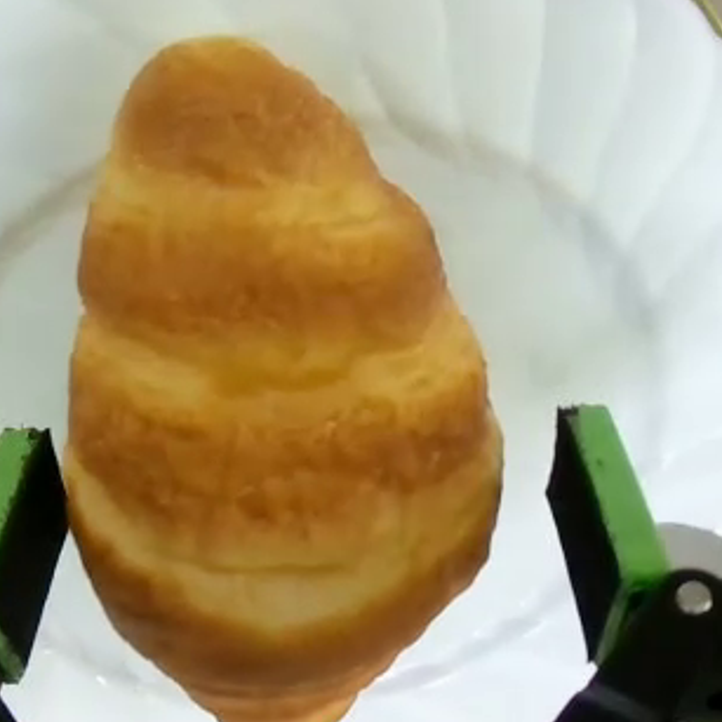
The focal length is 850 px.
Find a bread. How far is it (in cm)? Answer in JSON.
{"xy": [283, 457], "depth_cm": 10.3}
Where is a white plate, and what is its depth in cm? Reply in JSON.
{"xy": [600, 151], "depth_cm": 12.8}
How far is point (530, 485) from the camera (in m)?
0.161
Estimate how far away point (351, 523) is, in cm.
10.6
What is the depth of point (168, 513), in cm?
10.6
